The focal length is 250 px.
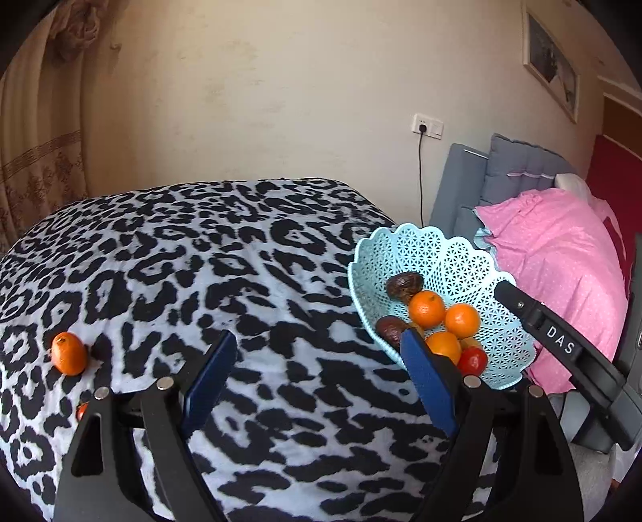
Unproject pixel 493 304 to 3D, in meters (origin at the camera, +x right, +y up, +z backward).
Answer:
(0.216, -0.048, -0.245)

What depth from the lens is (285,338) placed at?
20.9cm

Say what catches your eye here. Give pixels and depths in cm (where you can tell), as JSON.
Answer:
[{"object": "small orange-red fruit", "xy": [81, 410]}, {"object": "leopard-print table", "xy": [225, 265], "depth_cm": 26.4}, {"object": "light blue lattice basket", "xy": [454, 257], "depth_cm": 29.0}]

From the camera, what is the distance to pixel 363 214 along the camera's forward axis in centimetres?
41.5

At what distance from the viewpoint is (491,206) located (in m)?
0.969

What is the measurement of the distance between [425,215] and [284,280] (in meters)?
1.183

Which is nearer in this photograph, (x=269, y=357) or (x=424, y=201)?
(x=269, y=357)

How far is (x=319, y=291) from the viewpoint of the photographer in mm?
260

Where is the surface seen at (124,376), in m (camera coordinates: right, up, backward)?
(-0.162, -0.093, -0.143)

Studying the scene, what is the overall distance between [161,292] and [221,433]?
155 millimetres

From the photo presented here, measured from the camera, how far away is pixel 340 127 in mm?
889

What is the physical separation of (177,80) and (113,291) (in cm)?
88.5

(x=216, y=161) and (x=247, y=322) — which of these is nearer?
(x=247, y=322)

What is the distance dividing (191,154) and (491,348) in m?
1.052

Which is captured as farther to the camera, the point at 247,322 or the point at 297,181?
the point at 297,181

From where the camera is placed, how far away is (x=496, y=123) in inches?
38.47

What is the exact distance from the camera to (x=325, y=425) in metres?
0.153

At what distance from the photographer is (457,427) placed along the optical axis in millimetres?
54
